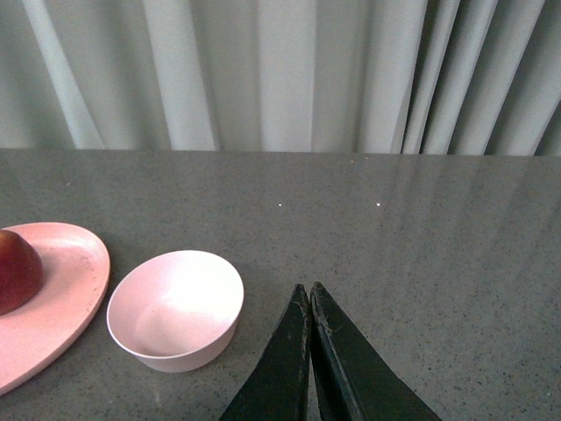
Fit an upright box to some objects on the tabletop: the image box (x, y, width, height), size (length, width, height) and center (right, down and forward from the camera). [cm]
pink bowl: [107, 251, 137, 122]; [12.0, 11.6, 4.3]; [-9.3, 9.7, 33.3] cm

